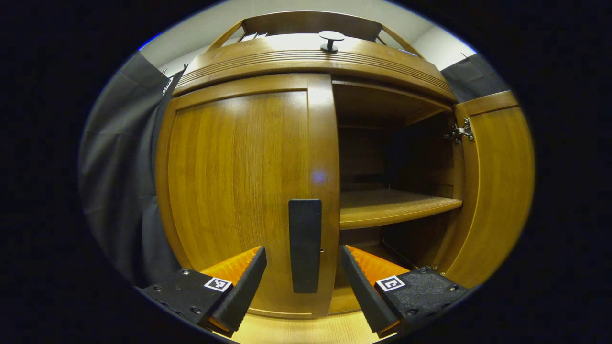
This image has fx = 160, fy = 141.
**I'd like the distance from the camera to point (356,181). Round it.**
0.50 metres

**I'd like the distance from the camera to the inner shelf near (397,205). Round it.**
0.24 metres

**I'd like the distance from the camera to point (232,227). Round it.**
0.17 metres

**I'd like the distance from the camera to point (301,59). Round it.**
0.16 metres

